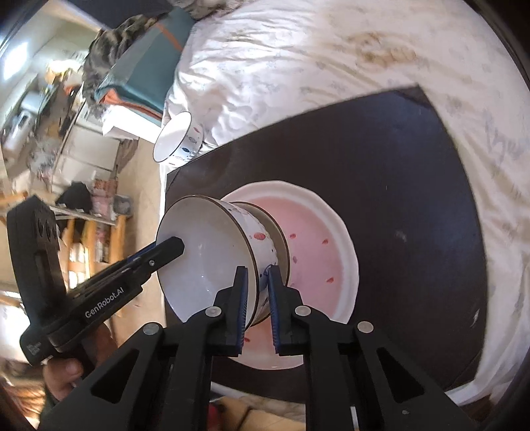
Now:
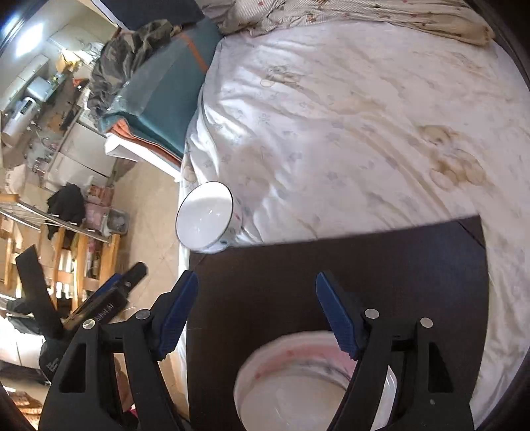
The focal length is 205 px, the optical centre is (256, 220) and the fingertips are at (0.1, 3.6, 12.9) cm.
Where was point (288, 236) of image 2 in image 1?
[236, 135]
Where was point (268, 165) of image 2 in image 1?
[223, 95]
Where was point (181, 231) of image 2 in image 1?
[157, 154]
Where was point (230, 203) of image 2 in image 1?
[190, 120]
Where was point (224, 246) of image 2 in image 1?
[188, 155]
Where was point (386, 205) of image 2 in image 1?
[314, 91]
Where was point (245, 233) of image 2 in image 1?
[206, 144]
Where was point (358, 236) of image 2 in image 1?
[291, 118]
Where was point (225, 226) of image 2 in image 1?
[184, 134]
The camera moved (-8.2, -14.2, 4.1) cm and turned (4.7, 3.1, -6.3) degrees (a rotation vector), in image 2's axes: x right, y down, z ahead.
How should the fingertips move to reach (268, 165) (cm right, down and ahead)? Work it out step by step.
In image 1: (223, 95)
Lens distortion: too large to triangulate
Depth by eye ~ 33.9 cm
Right of the camera ~ 2.1 cm
Down from the camera ~ -9.3 cm
Offset = (right, down, depth) - fingertips = (2.1, -9.3, 33.9) - (0.1, 3.6, 12.9) = (2.0, -12.9, 21.0) cm
Is that point where the fingertips would close? no
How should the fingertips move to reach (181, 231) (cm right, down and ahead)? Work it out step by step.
In image 1: (157, 154)
Lens distortion: too large to triangulate
Depth by eye ~ 31.6 cm
Right of the camera ~ -12.2 cm
Down from the camera ~ 1.8 cm
Offset = (right, down, depth) - fingertips = (-12.2, 1.8, 31.6) - (0.1, 3.6, 12.9) = (-12.3, -1.8, 18.7) cm
Is that point where the fingertips would close? no
